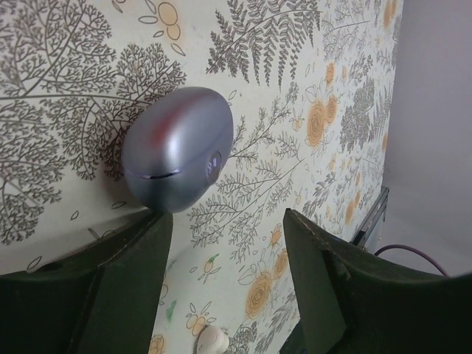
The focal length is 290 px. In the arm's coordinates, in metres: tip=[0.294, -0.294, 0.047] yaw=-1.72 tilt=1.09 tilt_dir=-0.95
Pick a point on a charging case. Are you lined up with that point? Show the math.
Charging case: at (177, 148)
Spot straight below the gripper: (188, 205)
Offset right in the picture ≈ -0.039 m
Offset up in the picture ≈ 0.038 m
Picture right, in the arm's axes = (cos(yaw), sin(yaw)) = (cos(-1.72), sin(-1.72)) = (-0.149, -0.989)
Picture up, in the arm's axes = (-sin(yaw), cos(yaw)) = (0.989, -0.149)
Move = offset right × picture right + offset up × picture up = -0.039 × (-0.149, -0.989) + 0.038 × (0.989, -0.149) = (0.043, 0.033) m
Goal = tip + move = (0.294, -0.294) + (0.043, 0.033) = (0.337, -0.261) m
Distance to move = √(0.043² + 0.033²) = 0.054 m
Lined up (within 0.02 m)? 0.054 ≥ 0.02, so no
